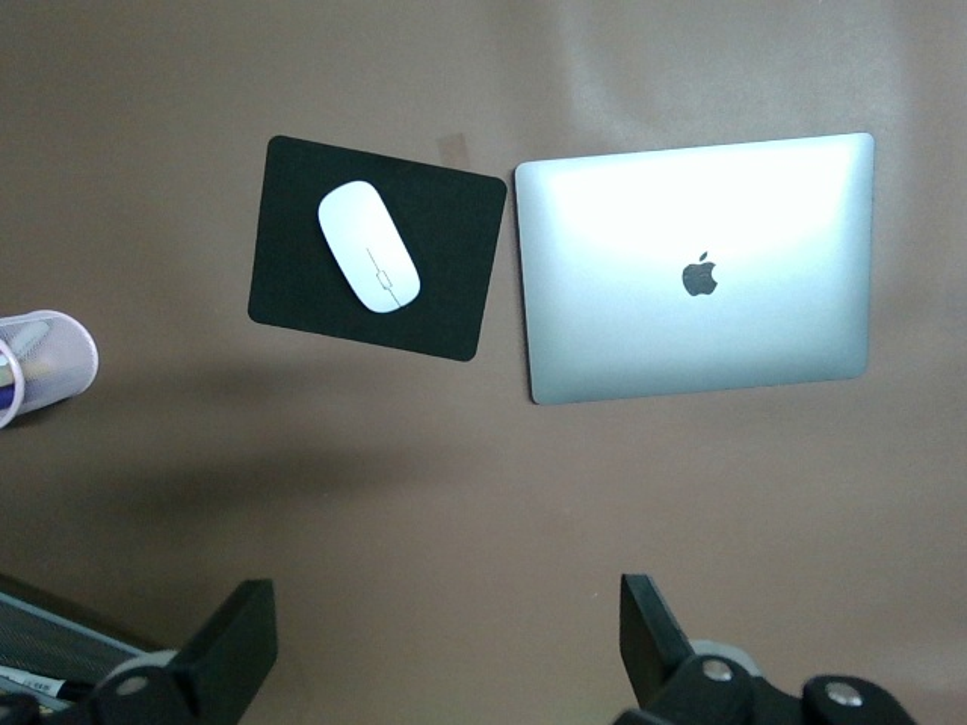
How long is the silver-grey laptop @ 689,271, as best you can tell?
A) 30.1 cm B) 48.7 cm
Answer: A
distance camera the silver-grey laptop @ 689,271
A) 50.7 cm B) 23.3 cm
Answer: A
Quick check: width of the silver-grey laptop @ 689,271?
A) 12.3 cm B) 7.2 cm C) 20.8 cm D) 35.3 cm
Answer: C
